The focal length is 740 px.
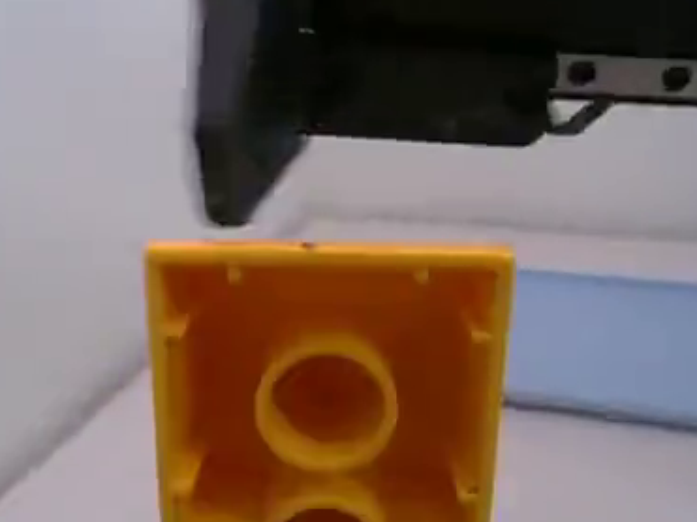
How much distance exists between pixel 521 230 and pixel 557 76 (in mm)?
862

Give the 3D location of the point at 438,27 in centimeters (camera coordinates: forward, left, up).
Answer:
(15.5, -1.8, 4.8)

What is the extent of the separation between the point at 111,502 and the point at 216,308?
1.521 feet

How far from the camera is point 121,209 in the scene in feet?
2.087

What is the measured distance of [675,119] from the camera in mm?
888

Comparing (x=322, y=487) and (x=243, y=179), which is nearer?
(x=322, y=487)

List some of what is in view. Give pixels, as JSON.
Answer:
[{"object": "block", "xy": [325, 506]}]

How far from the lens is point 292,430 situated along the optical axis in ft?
0.240

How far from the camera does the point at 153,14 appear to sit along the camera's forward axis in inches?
26.07

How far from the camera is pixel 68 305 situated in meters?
0.576

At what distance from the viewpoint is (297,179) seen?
3.331 feet

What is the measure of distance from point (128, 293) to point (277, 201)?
1.107ft

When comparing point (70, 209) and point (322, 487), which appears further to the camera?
point (70, 209)

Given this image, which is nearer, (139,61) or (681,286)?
(139,61)

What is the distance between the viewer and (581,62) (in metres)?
0.158

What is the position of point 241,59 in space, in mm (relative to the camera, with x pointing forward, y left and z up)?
(88, 13, 24)

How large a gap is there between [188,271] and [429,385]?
2.7 centimetres

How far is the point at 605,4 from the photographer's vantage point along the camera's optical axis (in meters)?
0.150
